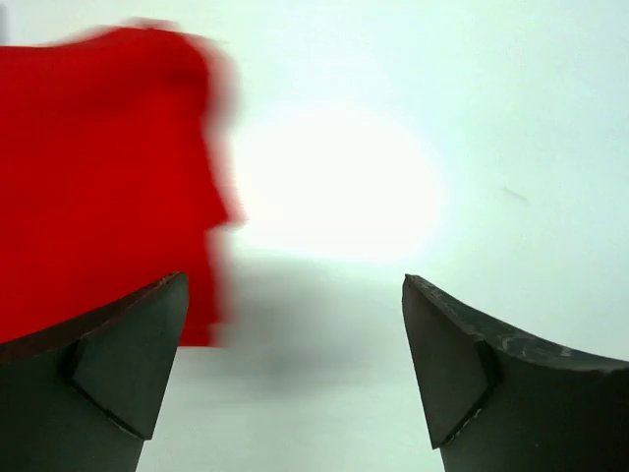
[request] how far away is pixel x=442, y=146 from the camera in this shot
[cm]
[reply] 30.8 cm
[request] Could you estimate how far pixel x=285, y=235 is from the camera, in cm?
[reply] 29.8 cm
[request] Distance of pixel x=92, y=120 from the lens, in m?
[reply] 0.263 m
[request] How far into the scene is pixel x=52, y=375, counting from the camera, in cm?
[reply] 7.3 cm
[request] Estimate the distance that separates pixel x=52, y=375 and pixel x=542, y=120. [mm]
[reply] 364 mm
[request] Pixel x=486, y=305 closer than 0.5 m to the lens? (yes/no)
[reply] yes
